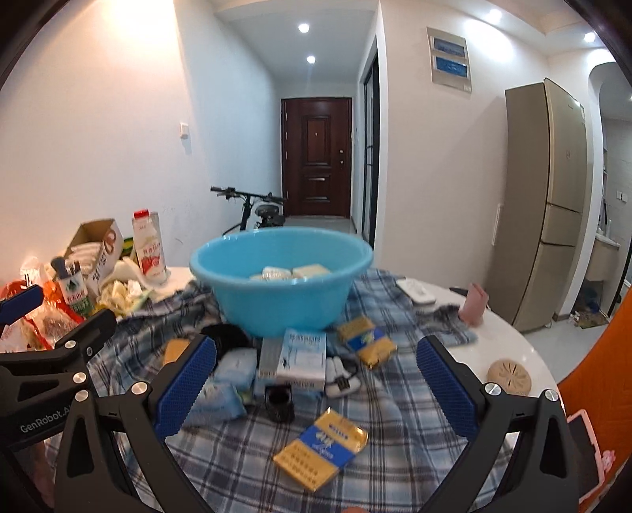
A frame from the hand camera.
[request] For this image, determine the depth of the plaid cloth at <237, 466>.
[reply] That's 17 cm.
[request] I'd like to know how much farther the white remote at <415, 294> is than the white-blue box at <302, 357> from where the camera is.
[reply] Something like 19 cm.
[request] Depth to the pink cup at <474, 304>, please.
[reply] I'd say 37 cm.
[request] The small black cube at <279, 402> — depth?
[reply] Looks like 23 cm.
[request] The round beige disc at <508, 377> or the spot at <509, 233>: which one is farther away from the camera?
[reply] The spot at <509, 233> is the farther one.
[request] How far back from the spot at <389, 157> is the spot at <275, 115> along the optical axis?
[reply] The spot at <275, 115> is farther by 180 cm.
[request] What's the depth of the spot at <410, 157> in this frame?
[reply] That's 136 cm.
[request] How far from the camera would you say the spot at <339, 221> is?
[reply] The spot at <339, 221> sits about 393 cm away.
